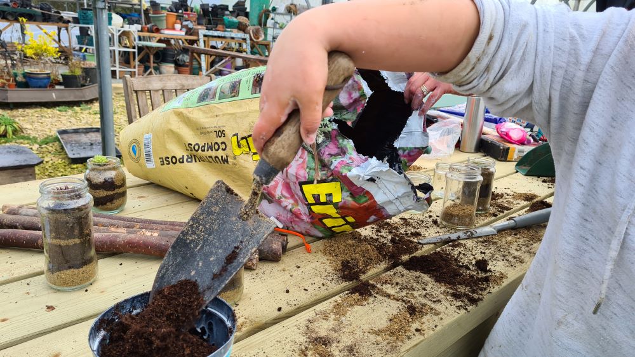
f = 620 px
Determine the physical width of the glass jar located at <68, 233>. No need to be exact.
6 centimetres
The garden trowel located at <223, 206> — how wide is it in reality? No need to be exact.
8 centimetres
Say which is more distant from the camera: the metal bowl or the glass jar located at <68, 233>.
The glass jar
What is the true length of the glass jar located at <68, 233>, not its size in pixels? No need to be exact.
13 centimetres
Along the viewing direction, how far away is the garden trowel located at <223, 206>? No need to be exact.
69 centimetres
